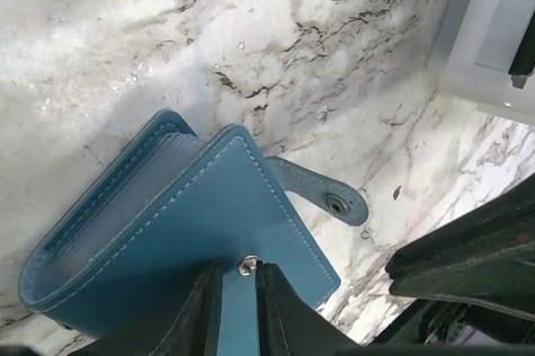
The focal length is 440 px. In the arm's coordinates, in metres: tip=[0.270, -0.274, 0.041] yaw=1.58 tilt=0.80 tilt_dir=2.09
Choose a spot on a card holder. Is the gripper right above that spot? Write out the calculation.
Card holder: pixel (183, 201)
Spot straight below the gripper: (230, 269)
Offset right in the image ≈ -0.017 m
Offset up in the image ≈ 0.032 m
Image right, in the arm's axes = (cos(yaw), sin(yaw)) = (cos(1.58), sin(1.58)) = (-0.009, 1.000)
Image up, in the arm's axes = (-sin(yaw), cos(yaw)) = (-1.000, -0.009)
Move = offset right * image right + offset up * image up = -0.017 * (-0.009, 1.000) + 0.032 * (-1.000, -0.009) = (-0.032, -0.017) m
New position = tip + move = (0.270, -0.274) + (-0.032, -0.017) = (0.238, -0.291) m
Distance to move = sqrt((-0.032)^2 + (-0.017)^2) = 0.036 m
Lined up (within 0.02 m)? 0.036 >= 0.02, so no
